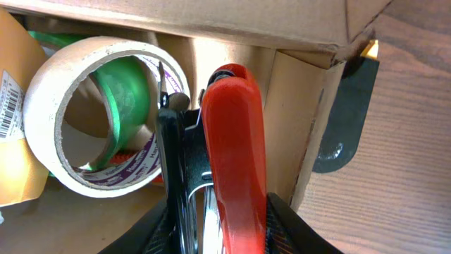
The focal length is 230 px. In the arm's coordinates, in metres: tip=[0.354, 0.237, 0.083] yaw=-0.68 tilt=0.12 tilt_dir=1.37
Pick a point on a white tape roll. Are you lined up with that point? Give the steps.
White tape roll: pixel (66, 69)
Where the gripper would land: (222, 210)
Offset right in the picture: about -0.071 m
Offset up in the picture: about 0.054 m
Picture right, in the arm's axes = (cos(yaw), sin(yaw)) = (cos(-0.68), sin(-0.68)) = (0.778, -0.629)
Picture up, in the arm's axes = (-sin(yaw), cos(yaw)) = (0.629, 0.778)
Move = offset right * picture right + offset up * picture up = -0.071 * (0.778, -0.629) + 0.054 * (0.629, 0.778) = (-0.021, 0.087) m
New position = tip + move = (0.354, 0.237) + (-0.021, 0.087) = (0.333, 0.324) m
Distance to move = sqrt((-0.021)^2 + 0.087^2) = 0.089 m
Lined up (within 0.02 m)? 0.089 >= 0.02, so no
